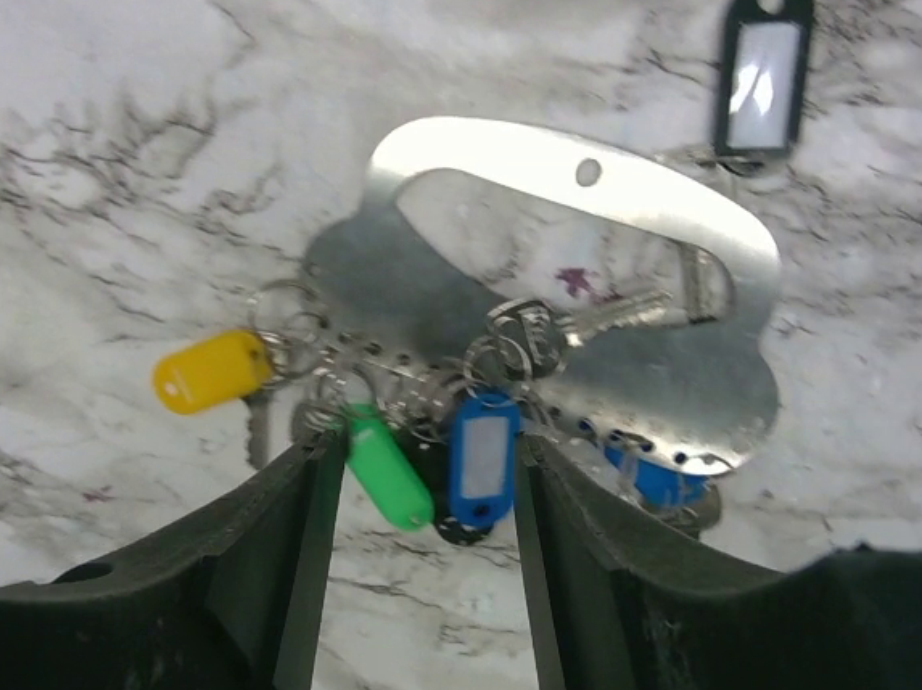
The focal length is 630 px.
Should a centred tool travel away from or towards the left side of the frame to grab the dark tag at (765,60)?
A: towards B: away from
B
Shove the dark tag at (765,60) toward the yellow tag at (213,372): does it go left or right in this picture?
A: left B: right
A
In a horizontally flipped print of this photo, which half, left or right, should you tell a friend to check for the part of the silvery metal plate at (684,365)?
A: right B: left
B
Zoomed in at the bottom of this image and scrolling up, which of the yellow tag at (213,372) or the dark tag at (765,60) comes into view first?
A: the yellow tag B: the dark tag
A
